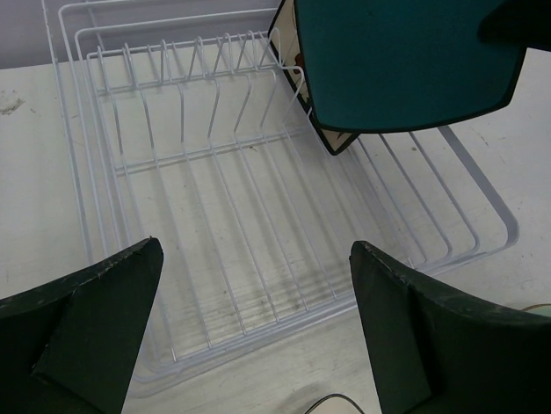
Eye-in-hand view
Find the depth of the spot at [107, 40].
(A) 0.183 meters (B) 0.881 meters (C) 0.084 meters (D) 0.402 meters
D

Find the depth of the spot at [126, 355].
(A) 0.113 meters (B) 0.072 meters (C) 0.046 meters (D) 0.030 meters
A

Find the depth of the spot at [167, 263].
(A) 0.086 meters (B) 0.321 meters (C) 0.166 meters
B

Find the depth of the spot at [355, 265].
(A) 0.088 meters (B) 0.143 meters (C) 0.054 meters (D) 0.033 meters
B

Find the depth of the spot at [72, 19].
(A) 0.369 meters (B) 0.109 meters (C) 0.201 meters (D) 0.680 meters
A

Find the depth of the spot at [370, 90].
(A) 0.073 meters (B) 0.149 meters (C) 0.624 meters (D) 0.305 meters
D

Could you tell me how far apart the spot at [72, 19] and the spot at [370, 90] really are?
(A) 0.329 meters (B) 0.044 meters (C) 0.085 meters (D) 0.168 meters
A

